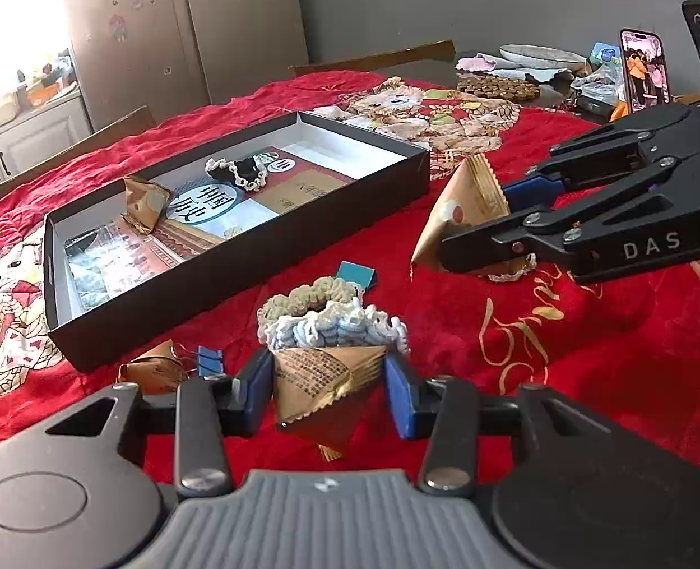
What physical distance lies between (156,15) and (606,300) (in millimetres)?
1545

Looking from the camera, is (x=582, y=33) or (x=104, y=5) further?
(x=104, y=5)

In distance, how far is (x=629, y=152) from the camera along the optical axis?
16.1 cm

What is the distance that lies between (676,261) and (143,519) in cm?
15.5

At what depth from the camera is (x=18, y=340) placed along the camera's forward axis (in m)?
0.255

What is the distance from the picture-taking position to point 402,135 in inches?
18.44

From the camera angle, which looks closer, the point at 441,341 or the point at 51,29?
the point at 441,341

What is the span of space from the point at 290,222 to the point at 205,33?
140.1cm

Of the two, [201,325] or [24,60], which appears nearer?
[201,325]

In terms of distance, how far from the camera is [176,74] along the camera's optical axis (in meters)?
1.278

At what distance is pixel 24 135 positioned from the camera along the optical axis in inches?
50.09

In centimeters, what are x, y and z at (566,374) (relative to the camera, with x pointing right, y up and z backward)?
(11.5, -4.9, -19.7)

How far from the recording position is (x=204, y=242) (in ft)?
1.074

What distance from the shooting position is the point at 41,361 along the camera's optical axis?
238 millimetres

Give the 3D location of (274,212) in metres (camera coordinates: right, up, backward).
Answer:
(-0.065, 0.062, -0.353)

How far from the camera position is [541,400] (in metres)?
0.088

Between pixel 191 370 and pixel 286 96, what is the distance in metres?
0.591

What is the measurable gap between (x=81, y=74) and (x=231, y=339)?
4.535 ft

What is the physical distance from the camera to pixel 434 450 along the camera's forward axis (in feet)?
0.237

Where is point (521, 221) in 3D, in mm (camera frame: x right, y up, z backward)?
(70, 25, -159)

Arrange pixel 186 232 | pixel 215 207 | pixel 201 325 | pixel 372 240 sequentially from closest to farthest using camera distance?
pixel 201 325 < pixel 372 240 < pixel 186 232 < pixel 215 207

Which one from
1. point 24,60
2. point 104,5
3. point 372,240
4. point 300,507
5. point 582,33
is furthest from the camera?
point 24,60

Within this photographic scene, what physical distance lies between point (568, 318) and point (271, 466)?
0.598ft
